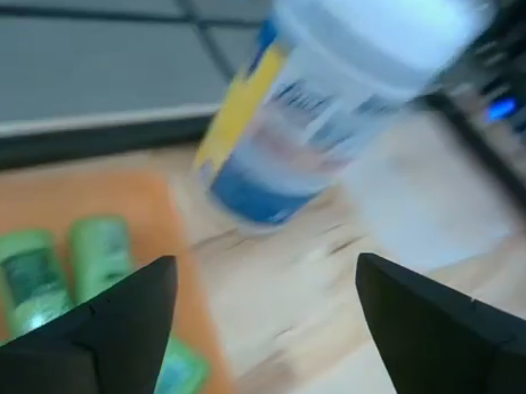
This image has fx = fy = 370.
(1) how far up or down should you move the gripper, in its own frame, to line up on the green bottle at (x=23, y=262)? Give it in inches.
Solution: 1.9 inches down.
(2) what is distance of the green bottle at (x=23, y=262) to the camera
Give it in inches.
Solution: 8.3 inches.
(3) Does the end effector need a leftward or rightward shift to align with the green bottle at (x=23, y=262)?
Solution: Left.
